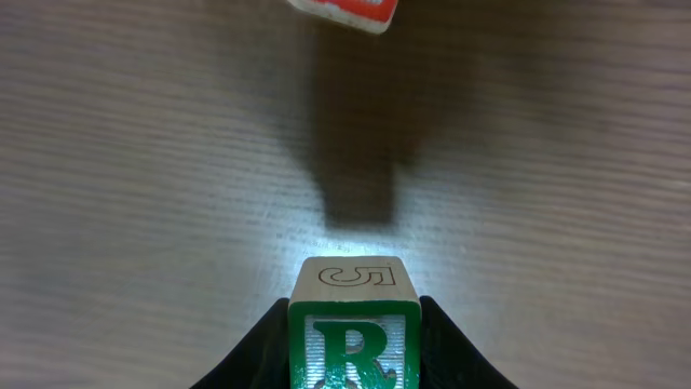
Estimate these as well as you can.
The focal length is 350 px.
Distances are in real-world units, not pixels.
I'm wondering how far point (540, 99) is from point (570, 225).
4.8 centimetres
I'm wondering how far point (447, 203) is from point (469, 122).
2.9 centimetres
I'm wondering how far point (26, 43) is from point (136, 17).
3.9 centimetres
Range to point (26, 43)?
11.4 centimetres
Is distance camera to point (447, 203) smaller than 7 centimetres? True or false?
false
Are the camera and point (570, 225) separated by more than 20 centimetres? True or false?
false
